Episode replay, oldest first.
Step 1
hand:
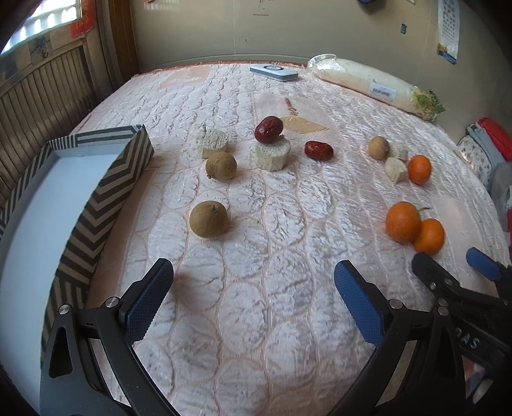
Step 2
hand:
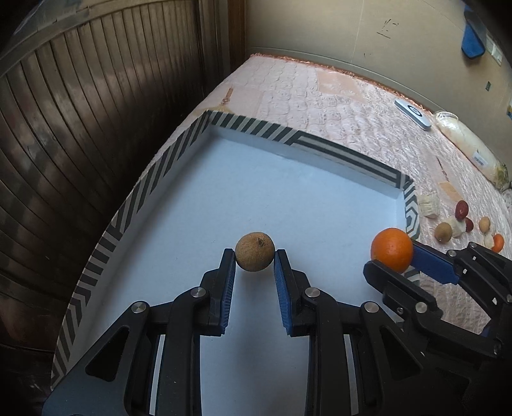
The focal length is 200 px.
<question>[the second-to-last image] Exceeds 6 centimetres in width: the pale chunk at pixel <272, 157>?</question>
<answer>No</answer>
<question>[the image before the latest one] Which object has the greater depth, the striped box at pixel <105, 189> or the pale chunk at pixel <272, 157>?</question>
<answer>The pale chunk</answer>
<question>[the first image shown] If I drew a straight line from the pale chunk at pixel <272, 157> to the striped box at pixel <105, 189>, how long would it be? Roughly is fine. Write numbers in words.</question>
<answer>Thirteen centimetres</answer>
